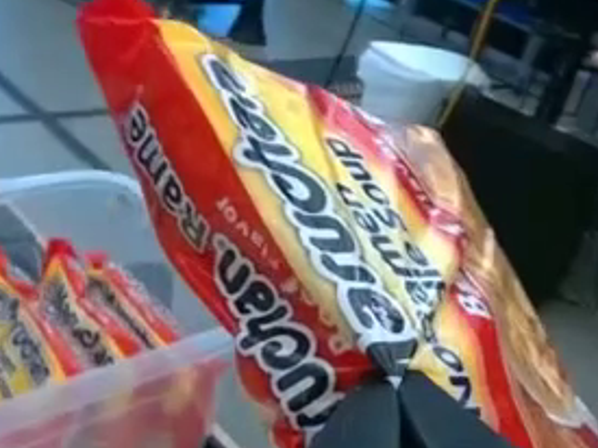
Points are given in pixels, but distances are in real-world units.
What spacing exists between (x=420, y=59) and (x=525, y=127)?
47.4 centimetres

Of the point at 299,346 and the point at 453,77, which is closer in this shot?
the point at 299,346

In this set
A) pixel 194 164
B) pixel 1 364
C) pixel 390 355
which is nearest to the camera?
pixel 390 355

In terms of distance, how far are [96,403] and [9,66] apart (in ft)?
10.878

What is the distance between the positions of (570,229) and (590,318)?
1.379ft

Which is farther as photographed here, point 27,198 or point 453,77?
point 453,77

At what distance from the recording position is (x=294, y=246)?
0.116 m

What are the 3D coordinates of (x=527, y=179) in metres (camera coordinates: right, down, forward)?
(0.746, -0.142, 2.282)

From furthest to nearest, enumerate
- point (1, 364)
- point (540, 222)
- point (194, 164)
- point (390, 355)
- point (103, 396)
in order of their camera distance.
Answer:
point (540, 222), point (1, 364), point (103, 396), point (194, 164), point (390, 355)

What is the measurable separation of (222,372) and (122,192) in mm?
162

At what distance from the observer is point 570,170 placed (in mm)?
2208

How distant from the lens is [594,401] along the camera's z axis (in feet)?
6.755

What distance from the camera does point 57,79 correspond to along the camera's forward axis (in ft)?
10.926

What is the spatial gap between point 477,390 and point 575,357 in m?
2.344

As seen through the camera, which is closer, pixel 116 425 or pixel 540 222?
pixel 116 425

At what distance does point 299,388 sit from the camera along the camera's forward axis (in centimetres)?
10.8

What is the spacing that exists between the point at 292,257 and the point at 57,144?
283.6cm

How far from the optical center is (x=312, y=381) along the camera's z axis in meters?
0.107

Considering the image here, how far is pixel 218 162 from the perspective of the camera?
0.412ft

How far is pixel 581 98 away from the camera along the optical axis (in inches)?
97.65

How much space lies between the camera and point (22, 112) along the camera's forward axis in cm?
295.3

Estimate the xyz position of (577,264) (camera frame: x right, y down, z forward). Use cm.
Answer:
(109.8, 16.0, 272.0)

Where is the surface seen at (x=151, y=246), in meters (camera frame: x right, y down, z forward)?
(-0.098, 0.016, 0.479)
